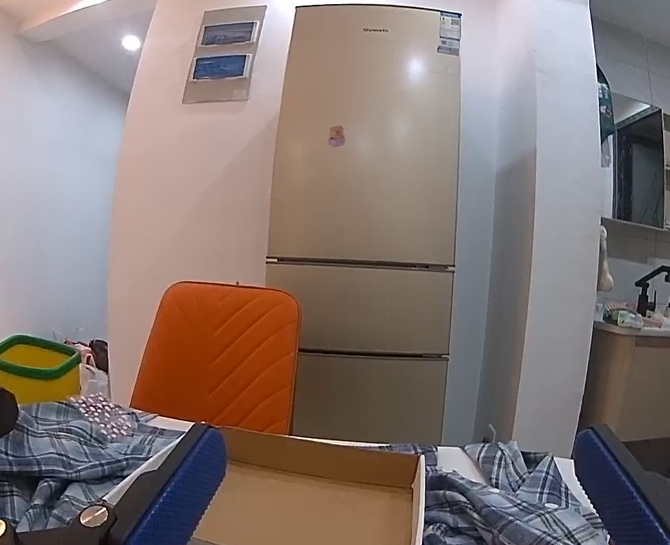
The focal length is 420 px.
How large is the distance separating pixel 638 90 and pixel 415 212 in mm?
1472

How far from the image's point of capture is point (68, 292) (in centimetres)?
289.3

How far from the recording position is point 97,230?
3.186m

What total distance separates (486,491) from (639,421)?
123.9 centimetres

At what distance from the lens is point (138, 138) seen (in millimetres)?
1727

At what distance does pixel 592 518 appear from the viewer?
26.2 cm

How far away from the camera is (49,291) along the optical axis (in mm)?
2701

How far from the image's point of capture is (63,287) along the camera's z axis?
2.849 m

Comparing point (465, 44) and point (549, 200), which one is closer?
point (549, 200)

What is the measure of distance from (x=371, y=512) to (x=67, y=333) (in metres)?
3.400

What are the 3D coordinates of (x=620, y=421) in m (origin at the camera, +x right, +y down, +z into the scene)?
(0.950, 0.497, 1.113)

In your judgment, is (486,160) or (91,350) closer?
(486,160)

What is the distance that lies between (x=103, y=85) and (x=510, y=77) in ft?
10.486

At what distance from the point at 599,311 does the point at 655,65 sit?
1410 millimetres

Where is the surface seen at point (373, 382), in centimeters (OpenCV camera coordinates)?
(10.2, 30.1, 112.6)

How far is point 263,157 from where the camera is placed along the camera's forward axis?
166.9 centimetres

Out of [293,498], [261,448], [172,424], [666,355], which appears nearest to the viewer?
[293,498]

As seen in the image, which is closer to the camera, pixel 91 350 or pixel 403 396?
pixel 403 396

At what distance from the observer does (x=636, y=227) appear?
1.503m

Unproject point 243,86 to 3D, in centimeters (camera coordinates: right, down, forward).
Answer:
(-41.8, -80.3, 167.6)

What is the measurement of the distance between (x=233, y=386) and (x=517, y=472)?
50.8 centimetres

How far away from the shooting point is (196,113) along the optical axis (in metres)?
1.698

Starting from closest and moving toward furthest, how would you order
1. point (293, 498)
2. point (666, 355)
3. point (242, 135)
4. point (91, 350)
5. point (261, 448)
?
point (293, 498) → point (261, 448) → point (666, 355) → point (242, 135) → point (91, 350)
